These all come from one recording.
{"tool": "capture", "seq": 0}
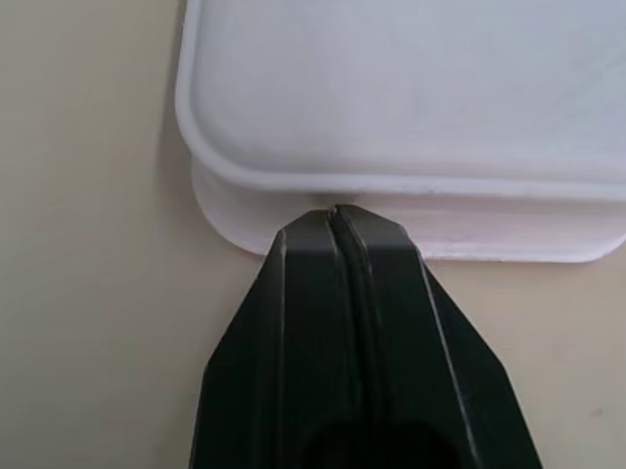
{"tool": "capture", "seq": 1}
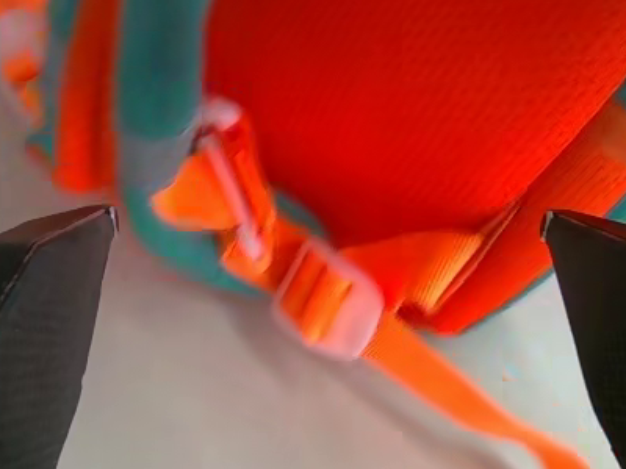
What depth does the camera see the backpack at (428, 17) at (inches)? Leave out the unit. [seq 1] 4.8
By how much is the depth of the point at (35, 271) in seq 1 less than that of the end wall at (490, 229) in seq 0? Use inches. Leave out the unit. 1.4
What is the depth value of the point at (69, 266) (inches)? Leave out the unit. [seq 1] 3.2
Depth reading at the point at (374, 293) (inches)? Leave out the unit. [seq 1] 6.2
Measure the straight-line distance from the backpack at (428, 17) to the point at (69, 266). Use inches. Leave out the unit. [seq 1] 3.3
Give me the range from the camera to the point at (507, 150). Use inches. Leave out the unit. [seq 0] 3.7
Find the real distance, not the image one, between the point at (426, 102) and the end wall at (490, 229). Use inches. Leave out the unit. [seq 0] 1.0
